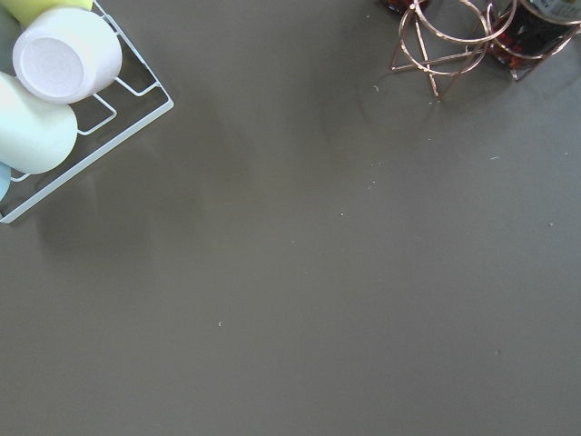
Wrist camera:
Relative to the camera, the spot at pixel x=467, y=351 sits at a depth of 0.421 meters.
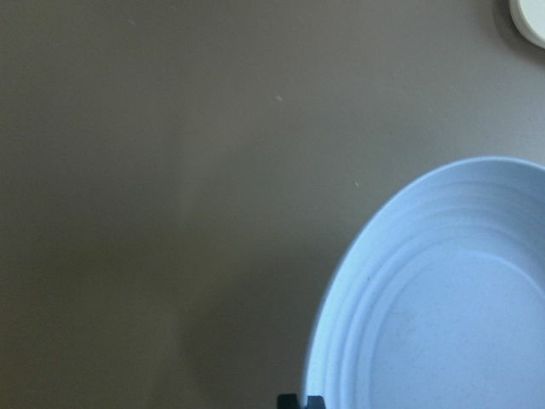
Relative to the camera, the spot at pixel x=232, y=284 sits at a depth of 0.229 meters.
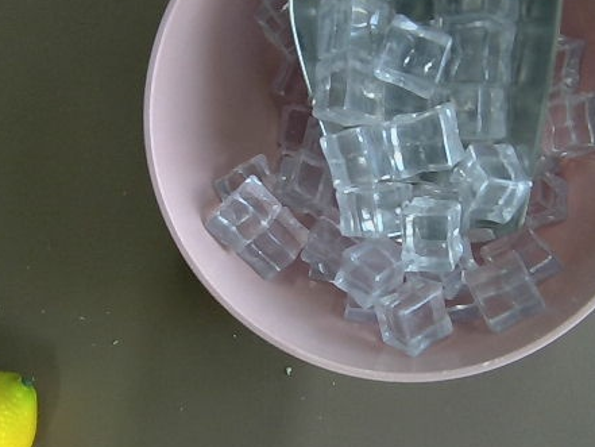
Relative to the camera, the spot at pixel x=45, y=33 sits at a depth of 0.355 meters.
